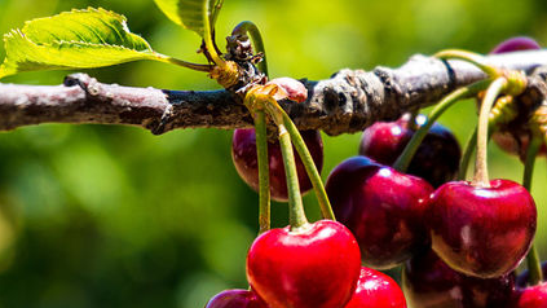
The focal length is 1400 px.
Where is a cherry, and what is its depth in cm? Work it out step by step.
Position in the image: (305, 269)
Opposite edges: (247, 277), (360, 263)
Size in pixels = √((360 − 247)² + (277 − 263)²) = 114 px
Physical size ≈ 2.2 cm
Distance from the camera = focal length × physical size ÷ size in pixels = 1400 × 2.2 ÷ 114 = 27.0 cm
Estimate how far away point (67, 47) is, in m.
0.269
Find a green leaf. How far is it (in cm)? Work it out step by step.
Position in the image: (74, 43)
Opposite edges: (5, 48), (167, 57)
Size in pixels = √((167 − 5)² + (57 − 48)²) = 162 px
Physical size ≈ 3.1 cm
Distance from the camera = focal length × physical size ÷ size in pixels = 1400 × 3.1 ÷ 162 = 26.8 cm
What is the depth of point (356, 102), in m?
0.292
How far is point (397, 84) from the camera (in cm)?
30.5
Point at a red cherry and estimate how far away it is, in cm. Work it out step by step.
Position in the image: (380, 210)
Opposite edges: (343, 162), (414, 253)
Size in pixels = √((414 − 343)² + (253 − 162)²) = 115 px
Physical size ≈ 2.5 cm
Distance from the camera = focal length × physical size ÷ size in pixels = 1400 × 2.5 ÷ 115 = 30.4 cm
